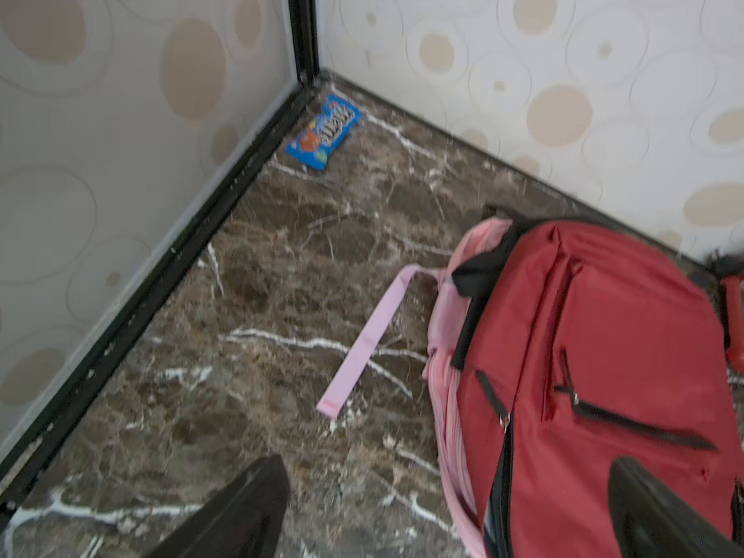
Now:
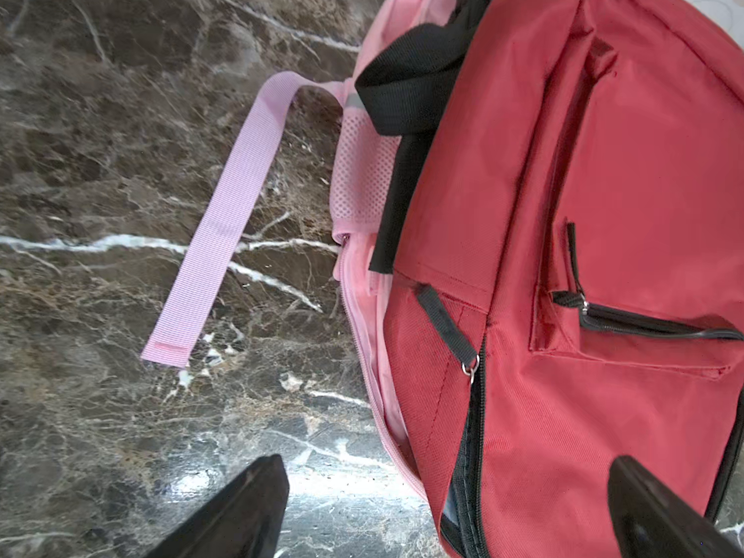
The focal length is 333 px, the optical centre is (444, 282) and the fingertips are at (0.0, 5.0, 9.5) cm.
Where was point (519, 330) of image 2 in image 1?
[534, 407]
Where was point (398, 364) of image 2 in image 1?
[464, 414]
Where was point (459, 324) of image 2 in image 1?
[498, 395]
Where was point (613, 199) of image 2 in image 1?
[593, 339]
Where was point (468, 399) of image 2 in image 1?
[502, 444]
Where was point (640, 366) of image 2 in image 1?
[622, 448]
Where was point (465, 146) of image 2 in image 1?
[503, 305]
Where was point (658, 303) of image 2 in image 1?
[636, 410]
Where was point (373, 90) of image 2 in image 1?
[459, 277]
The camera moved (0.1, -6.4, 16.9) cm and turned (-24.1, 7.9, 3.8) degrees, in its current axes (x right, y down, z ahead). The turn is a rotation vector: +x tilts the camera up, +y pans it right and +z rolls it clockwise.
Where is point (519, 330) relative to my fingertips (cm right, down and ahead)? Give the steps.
Match in image 1: (534, 407)
Lens distortion: small, but non-square pixels can throw off triangulation
Depth by eye ≈ 19.9 cm
Right of the camera ≈ 4.5 cm
Down from the camera ≈ 2.7 cm
Offset = (right, down, depth) - fingertips = (4.5, 2.7, 19.9) - (0.0, 5.0, 9.5) = (4.5, -2.3, 10.4) cm
Between the fingers? no
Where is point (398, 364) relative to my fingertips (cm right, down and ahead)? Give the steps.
Match in image 1: (464, 414)
Lens distortion: small, but non-square pixels can throw off triangulation
Depth by eye ≈ 17.6 cm
Right of the camera ≈ -2.4 cm
Down from the camera ≈ 4.1 cm
Offset = (right, down, depth) - fingertips = (-2.4, 4.1, 17.6) - (0.0, 5.0, 9.5) = (-2.4, -0.9, 8.1) cm
Between the fingers? no
